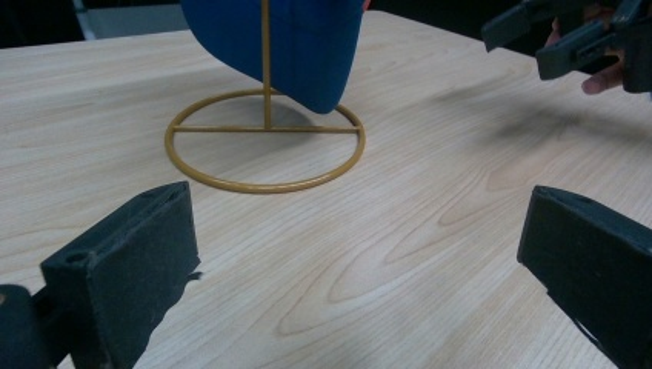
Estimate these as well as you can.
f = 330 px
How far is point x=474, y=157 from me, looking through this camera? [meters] Around 0.272 m
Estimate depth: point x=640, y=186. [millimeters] Around 256 mm
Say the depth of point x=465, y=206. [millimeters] Around 222 mm
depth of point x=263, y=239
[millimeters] Around 188 mm
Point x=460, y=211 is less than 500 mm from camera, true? Yes
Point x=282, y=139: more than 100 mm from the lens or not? Yes
